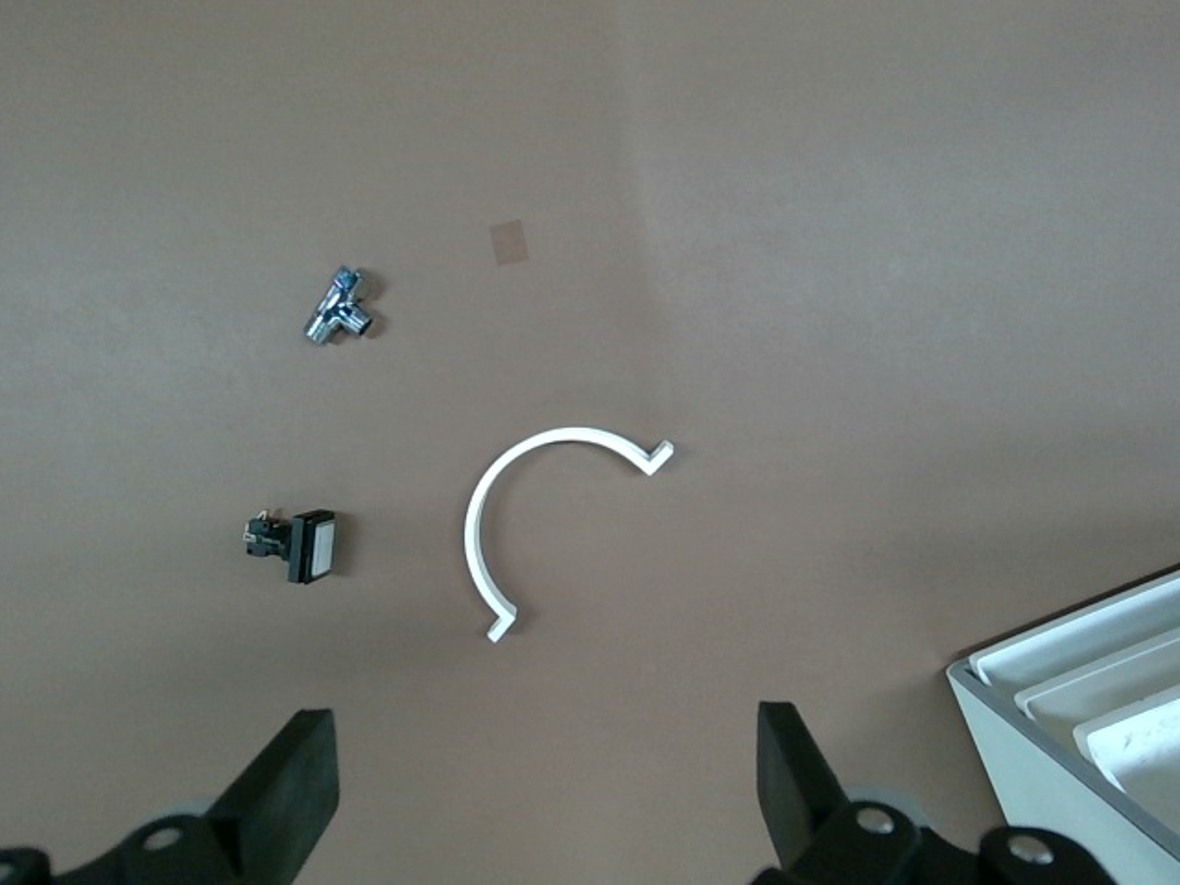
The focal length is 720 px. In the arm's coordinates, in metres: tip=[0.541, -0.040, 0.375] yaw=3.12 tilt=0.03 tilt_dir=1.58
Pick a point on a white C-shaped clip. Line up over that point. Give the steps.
White C-shaped clip: pixel (566, 434)
Spot straight below the gripper: (582, 473)
Error right in the image: about -0.011 m
Error up in the image: about 0.031 m
Image right, in the arm's axes = (cos(yaw), sin(yaw)) = (cos(3.12), sin(3.12)) = (-1.000, 0.022)
Image up, in the arm's axes = (-sin(yaw), cos(yaw)) = (-0.022, -1.000)
Move = error right * image right + error up * image up = -0.011 * (-1.000, 0.022) + 0.031 * (-0.022, -1.000) = (0.010, -0.031) m
Target = tip + move = (0.541, -0.040) + (0.010, -0.031) = (0.551, -0.071) m
Length of the move = sqrt(0.010^2 + (-0.031)^2) = 0.033 m
Lined up already (within 0.02 m)? 0.033 >= 0.02, so no
